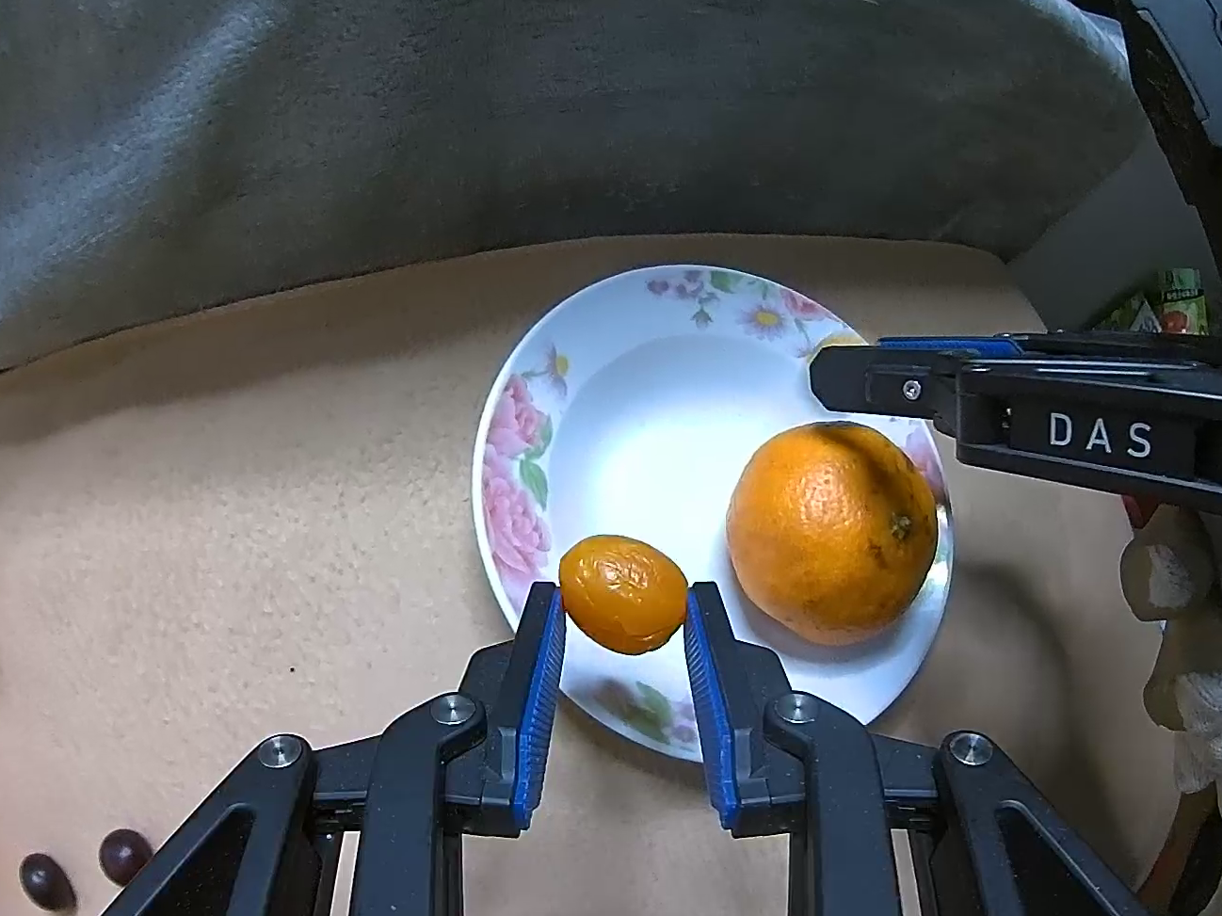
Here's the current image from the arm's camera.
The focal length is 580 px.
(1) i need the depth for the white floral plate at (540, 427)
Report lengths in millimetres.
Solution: 174
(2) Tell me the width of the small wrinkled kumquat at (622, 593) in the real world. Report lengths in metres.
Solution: 0.027
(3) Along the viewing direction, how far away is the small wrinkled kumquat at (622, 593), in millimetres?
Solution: 111
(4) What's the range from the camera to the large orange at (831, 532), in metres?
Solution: 0.148
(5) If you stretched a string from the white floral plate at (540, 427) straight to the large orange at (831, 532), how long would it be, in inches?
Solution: 3.5
